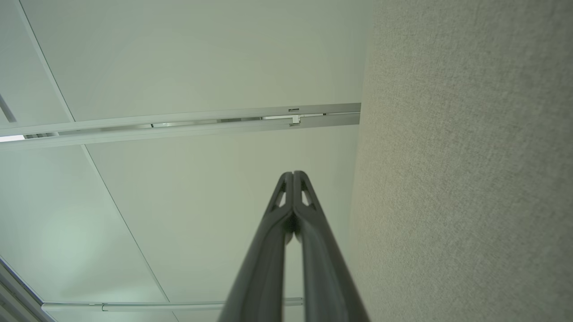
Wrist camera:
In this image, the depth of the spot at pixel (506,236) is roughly 120 millimeters.
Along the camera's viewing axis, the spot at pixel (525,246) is 111 millimeters out.
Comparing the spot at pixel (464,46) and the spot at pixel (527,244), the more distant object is the spot at pixel (464,46).
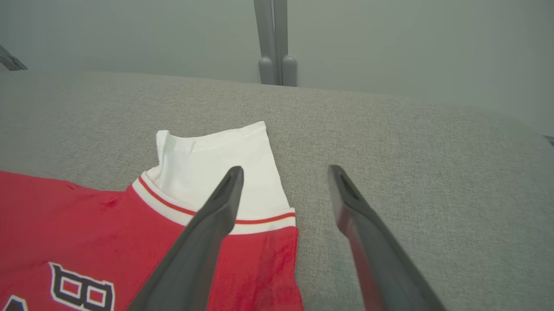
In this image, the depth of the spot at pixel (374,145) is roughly 216 millimeters.
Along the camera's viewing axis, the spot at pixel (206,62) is 571 millimeters out.
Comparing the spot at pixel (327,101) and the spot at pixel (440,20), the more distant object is the spot at pixel (440,20).
